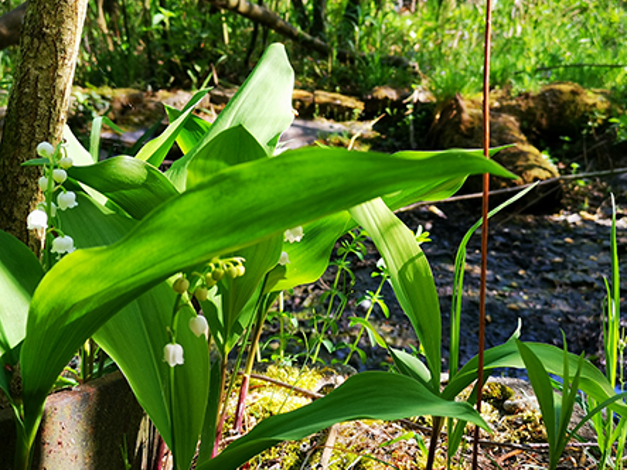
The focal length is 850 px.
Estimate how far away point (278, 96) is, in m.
0.42
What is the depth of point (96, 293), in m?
0.30
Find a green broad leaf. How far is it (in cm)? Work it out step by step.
Pixel: (208, 238)
Opposite edges: (30, 327), (493, 162)
Size in the image = √((493 - 30)² + (327 - 162)²) = 492 px
Real size ≈ 16.1 cm
Distance = focal length · real size / size in the image = 850 · 16.1 / 492 = 27.8 cm
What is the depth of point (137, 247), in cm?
28.5
